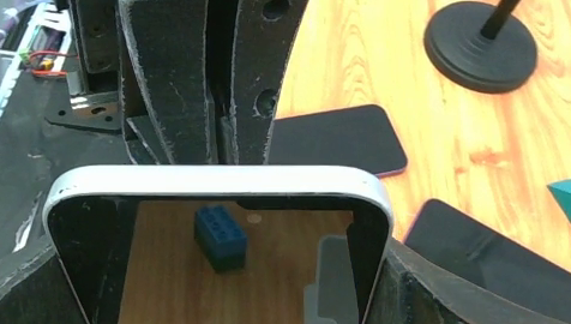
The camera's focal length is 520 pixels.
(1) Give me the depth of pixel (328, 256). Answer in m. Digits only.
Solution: 0.107
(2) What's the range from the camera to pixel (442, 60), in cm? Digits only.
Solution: 51.2
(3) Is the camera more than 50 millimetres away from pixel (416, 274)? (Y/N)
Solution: Y
